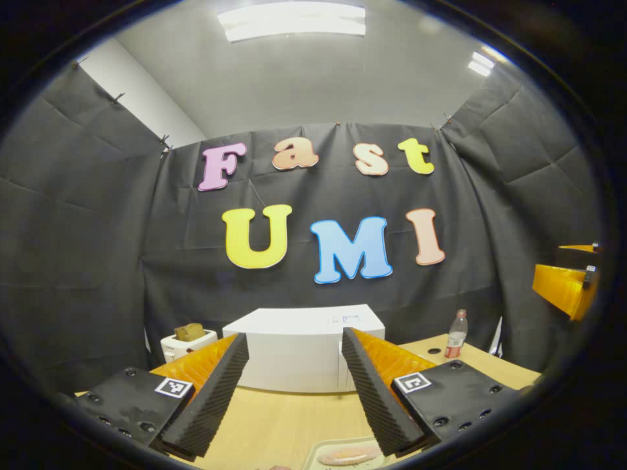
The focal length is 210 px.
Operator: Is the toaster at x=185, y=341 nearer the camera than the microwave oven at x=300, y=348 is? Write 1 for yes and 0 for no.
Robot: 0
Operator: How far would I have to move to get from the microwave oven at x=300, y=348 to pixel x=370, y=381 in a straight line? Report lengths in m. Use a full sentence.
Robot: As the crow flies, the microwave oven at x=300, y=348 to pixel x=370, y=381 is 0.467 m.
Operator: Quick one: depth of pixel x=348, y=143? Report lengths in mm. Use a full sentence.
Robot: The estimated depth of pixel x=348, y=143 from the camera is 1142 mm.
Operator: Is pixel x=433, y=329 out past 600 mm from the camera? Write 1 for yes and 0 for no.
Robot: 1
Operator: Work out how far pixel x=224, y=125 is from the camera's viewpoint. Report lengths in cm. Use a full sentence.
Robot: Relative to the camera, pixel x=224, y=125 sits at a depth of 256.2 cm.
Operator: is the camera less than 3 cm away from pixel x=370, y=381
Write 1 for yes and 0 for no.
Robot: 0
